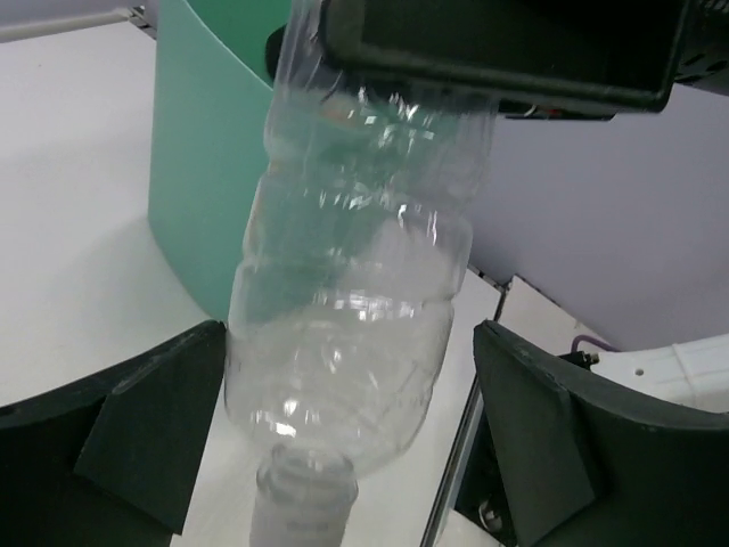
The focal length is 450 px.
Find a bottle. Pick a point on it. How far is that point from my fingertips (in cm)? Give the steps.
Where the fingertips would meet: at (350, 328), depth: about 14.9 cm
Bottle: at (350, 274), depth: about 11.1 cm
Ahead = object depth - fingertip depth = 11.1 - 14.9 = -3.8 cm
Right of the fingertips: about 0.2 cm
Down from the fingertips: about -1.8 cm
Total distance = sqrt(ahead^2 + right^2 + down^2) = sqrt((-3.8)^2 + 0.2^2 + (-1.8)^2) = 4.2 cm
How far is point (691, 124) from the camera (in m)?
0.504
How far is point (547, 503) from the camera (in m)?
0.092
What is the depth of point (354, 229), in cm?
10.7
